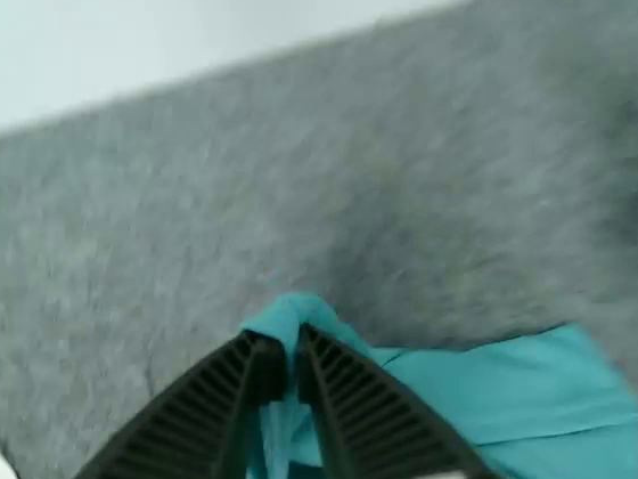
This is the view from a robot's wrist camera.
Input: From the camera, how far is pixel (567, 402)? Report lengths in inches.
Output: 10.5 in
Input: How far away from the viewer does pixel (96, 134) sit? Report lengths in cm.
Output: 37.3 cm
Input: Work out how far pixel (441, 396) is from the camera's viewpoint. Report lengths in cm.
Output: 26.9 cm
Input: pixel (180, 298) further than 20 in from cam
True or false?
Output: false
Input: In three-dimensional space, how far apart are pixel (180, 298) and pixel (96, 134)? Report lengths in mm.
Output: 143 mm
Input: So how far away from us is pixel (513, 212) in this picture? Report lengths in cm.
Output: 34.1 cm
